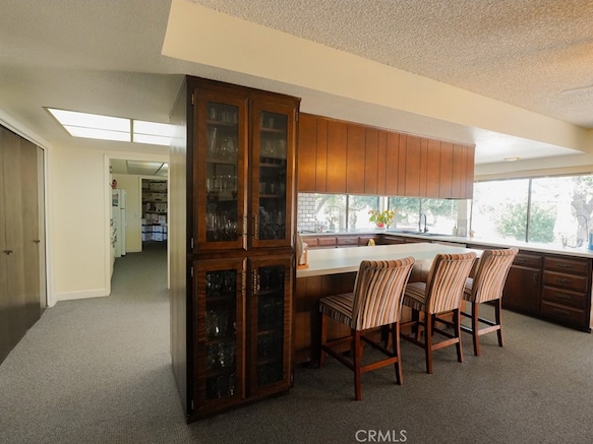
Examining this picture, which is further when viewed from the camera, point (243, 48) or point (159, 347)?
point (159, 347)

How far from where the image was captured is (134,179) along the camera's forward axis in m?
8.34

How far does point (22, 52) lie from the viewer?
1.55 metres

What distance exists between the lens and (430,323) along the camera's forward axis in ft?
8.55

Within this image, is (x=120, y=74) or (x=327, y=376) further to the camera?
(x=327, y=376)

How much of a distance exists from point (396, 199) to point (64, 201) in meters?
6.19

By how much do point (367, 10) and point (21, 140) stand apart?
11.5 ft

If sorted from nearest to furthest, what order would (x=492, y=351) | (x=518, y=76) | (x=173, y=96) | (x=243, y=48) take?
(x=243, y=48) → (x=173, y=96) → (x=518, y=76) → (x=492, y=351)

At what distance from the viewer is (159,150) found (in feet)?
14.4

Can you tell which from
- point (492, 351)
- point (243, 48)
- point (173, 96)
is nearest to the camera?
point (243, 48)

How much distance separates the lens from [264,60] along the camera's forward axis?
184 centimetres

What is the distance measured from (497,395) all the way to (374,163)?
2.23 m

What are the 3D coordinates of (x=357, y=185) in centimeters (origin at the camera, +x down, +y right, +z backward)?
(-38, 62, -312)

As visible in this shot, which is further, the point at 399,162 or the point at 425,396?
the point at 399,162

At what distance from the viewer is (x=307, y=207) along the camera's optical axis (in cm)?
619

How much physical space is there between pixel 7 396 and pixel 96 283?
244 centimetres

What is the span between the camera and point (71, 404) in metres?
2.02

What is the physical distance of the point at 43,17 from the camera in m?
1.27

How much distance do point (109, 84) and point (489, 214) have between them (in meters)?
5.95

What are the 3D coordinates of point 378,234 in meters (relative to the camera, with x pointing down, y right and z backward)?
(0.24, 1.64, -6.08)

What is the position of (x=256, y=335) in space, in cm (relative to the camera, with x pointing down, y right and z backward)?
(79, -28, -209)

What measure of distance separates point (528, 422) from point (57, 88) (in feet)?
12.7

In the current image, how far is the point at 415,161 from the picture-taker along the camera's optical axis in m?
3.52
